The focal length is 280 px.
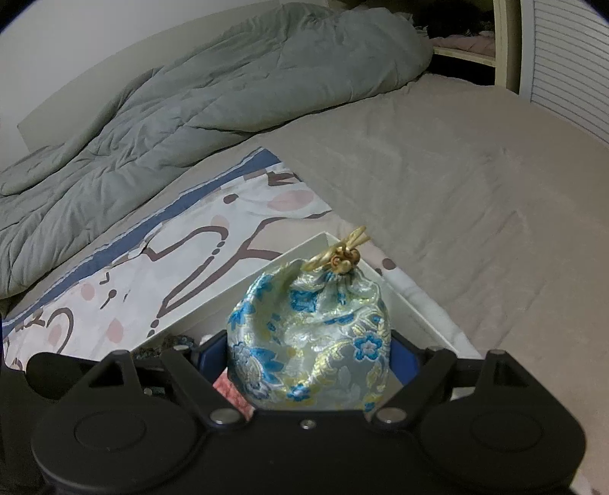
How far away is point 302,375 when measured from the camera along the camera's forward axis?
10.2cm

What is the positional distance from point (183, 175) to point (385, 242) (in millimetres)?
471

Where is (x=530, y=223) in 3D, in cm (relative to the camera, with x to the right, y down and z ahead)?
(29.2, -5.5, 29.1)

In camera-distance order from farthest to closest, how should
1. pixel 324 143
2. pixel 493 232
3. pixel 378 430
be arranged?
pixel 324 143, pixel 493 232, pixel 378 430

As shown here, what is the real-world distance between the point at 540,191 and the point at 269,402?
459mm

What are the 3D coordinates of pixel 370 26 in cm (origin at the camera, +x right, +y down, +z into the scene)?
(17.7, -70.9, 61.0)

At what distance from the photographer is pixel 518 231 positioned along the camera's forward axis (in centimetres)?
28.9

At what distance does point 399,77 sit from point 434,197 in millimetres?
526

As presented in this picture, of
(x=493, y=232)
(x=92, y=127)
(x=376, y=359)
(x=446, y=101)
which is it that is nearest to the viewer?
(x=376, y=359)

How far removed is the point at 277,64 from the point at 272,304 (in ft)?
2.560

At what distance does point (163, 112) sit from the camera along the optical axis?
0.547m

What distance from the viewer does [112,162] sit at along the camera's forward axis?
516 mm

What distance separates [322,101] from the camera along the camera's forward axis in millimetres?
615

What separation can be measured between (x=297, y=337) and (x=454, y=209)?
317mm

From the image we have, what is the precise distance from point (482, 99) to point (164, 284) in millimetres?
789

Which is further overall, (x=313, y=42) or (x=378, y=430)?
(x=313, y=42)

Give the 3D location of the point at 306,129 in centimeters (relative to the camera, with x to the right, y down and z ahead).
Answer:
(-1.0, -29.7, 57.3)

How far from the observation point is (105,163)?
522mm

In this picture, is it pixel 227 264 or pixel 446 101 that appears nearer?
pixel 227 264

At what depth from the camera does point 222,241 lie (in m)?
0.366

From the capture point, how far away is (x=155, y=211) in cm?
48.9

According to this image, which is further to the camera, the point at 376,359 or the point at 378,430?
the point at 376,359

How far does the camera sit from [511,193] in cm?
33.1
